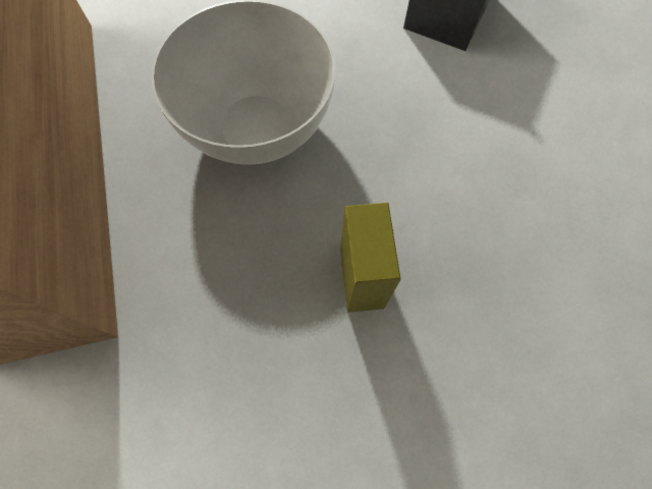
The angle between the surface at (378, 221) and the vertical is 90°.
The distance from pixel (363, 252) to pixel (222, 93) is 176 mm.
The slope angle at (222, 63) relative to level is 56°.
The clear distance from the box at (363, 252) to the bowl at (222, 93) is 56 mm.
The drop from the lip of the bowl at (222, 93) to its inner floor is 56 mm.
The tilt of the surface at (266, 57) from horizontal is 56°.
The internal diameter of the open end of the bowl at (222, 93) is 106 mm.
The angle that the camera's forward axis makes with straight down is 21°.
